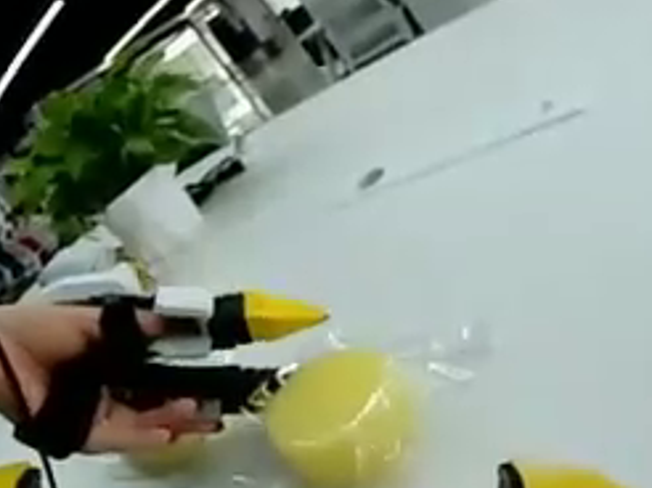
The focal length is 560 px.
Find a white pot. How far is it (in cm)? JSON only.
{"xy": [155, 221], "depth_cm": 90.2}
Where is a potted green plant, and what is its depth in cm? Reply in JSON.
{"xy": [109, 136], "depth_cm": 85.1}
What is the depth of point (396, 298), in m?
0.386
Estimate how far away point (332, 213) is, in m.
0.602
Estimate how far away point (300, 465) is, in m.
0.272
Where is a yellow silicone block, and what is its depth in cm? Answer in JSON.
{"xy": [345, 420], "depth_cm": 25.6}
